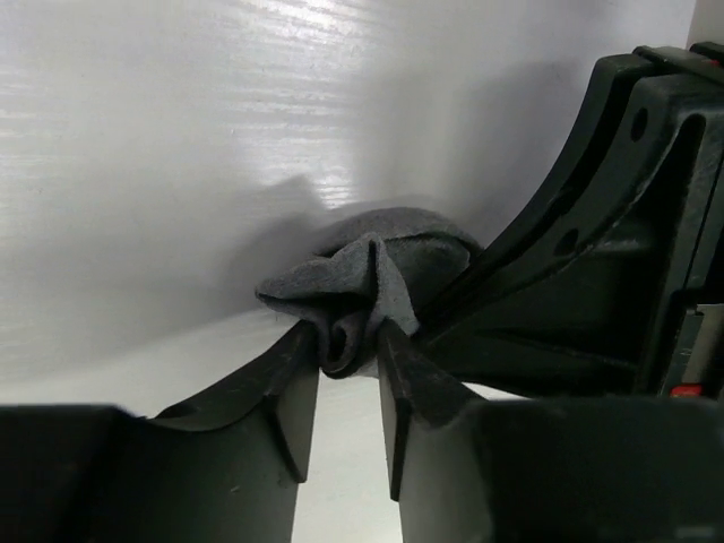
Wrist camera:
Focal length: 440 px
how far is it the spot at (x=492, y=57) to the spot at (x=623, y=312)
(in cm)
=> 9.8 cm
Of the spot at (x=682, y=111) and the spot at (x=589, y=177), which has the smaller depth?
=> the spot at (x=682, y=111)
How far apart are the spot at (x=589, y=177) and the spot at (x=360, y=60) in real space, point to point? (in cm)
=> 7.9 cm
